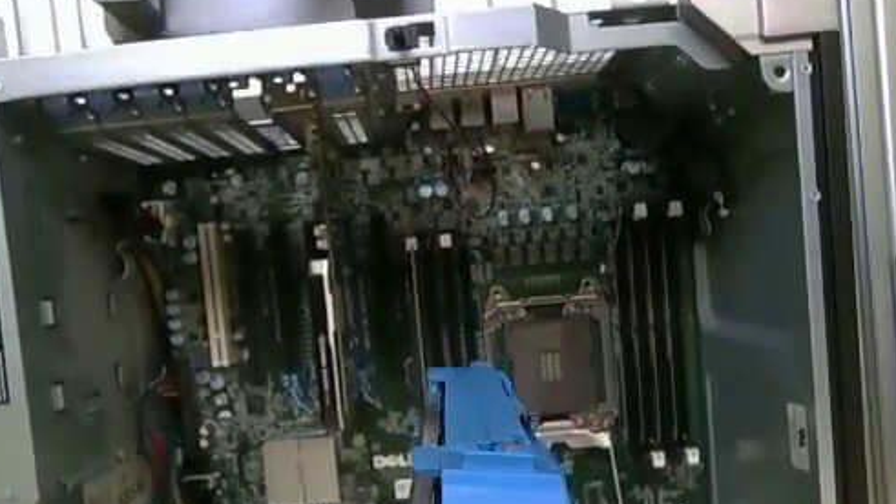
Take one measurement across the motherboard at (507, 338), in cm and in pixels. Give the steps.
True size ≈ 32.0 cm
Edge pixels: (171, 344), (694, 336)
Size in pixels = √((694 − 171)² + (344 − 336)²) = 523 px
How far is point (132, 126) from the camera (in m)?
0.330
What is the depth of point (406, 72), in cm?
32.2
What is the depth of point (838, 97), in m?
0.283
